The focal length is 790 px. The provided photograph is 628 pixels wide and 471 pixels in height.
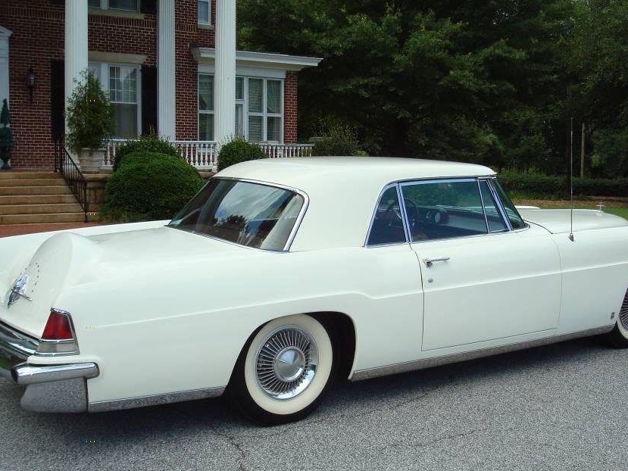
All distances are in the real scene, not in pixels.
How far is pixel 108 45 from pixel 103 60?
0.44 meters

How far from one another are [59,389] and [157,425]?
3.00ft

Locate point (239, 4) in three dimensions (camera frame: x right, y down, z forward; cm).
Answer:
(-243, -757, 2588)

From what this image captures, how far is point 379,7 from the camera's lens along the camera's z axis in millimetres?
26624

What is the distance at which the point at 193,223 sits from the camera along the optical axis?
18.7 ft

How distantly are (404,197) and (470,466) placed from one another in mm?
2009

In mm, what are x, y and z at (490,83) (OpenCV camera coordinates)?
(5342, -4596, 23855)

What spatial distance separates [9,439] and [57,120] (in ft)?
54.6

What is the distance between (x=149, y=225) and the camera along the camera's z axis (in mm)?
6320

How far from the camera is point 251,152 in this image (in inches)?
713

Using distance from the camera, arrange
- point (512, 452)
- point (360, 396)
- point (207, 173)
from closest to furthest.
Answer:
point (512, 452)
point (360, 396)
point (207, 173)

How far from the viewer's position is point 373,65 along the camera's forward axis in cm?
2484

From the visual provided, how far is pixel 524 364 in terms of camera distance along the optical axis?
616cm

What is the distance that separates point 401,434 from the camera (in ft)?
15.1

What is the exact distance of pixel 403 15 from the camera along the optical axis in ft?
83.2

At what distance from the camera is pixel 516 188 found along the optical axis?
129 ft

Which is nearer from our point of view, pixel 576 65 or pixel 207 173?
pixel 207 173

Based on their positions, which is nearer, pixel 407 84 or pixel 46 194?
pixel 46 194

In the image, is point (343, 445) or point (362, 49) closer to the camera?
point (343, 445)

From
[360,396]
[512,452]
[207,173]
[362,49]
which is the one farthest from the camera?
[362,49]

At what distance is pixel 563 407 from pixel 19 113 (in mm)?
17255

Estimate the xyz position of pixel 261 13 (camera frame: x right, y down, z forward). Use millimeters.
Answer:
(-1671, -7114, 25320)

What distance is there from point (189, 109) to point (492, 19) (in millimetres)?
10185
